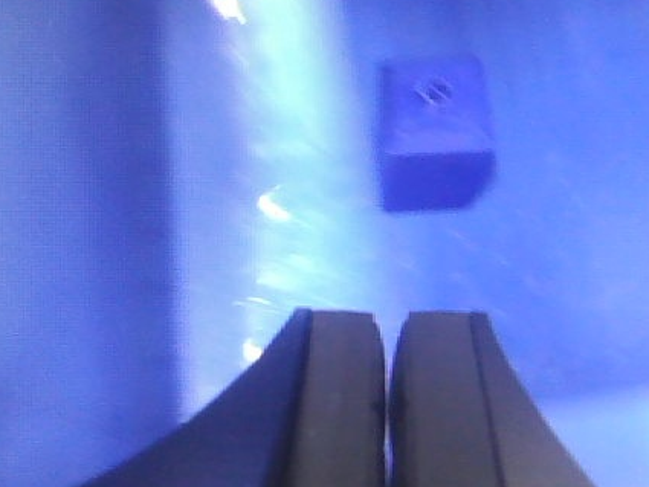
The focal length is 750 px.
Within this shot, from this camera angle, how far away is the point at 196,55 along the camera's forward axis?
1.380ft

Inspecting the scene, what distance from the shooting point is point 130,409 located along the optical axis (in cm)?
31.4

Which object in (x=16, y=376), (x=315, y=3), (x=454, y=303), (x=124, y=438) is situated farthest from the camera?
(x=315, y=3)

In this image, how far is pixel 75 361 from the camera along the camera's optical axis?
27.0 centimetres

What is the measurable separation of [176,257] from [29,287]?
0.13 meters

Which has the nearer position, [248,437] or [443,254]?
[248,437]

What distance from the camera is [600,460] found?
0.660ft

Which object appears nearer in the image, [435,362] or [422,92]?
[435,362]

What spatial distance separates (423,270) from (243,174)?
105mm

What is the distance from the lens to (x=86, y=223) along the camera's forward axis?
0.30 m

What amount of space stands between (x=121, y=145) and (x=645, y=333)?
0.26m

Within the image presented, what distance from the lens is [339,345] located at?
0.10 meters

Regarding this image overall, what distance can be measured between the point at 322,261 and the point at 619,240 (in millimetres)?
146

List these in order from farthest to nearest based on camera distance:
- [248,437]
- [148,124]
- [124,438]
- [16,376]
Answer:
[148,124]
[124,438]
[16,376]
[248,437]

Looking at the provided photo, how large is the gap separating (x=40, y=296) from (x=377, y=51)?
9.43 inches

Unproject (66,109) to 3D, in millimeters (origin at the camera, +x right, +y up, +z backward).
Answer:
(-98, 52, -293)

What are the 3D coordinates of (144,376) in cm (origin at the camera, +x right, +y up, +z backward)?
(-7.5, -5.5, -32.8)

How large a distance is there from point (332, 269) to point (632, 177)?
160 mm

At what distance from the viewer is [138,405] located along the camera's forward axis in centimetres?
32.0

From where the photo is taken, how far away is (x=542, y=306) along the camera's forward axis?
35.6cm

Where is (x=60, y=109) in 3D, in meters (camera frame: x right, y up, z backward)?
(-0.099, 0.051, -0.288)

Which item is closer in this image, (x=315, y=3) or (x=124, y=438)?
(x=124, y=438)

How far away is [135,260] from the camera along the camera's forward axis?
343mm
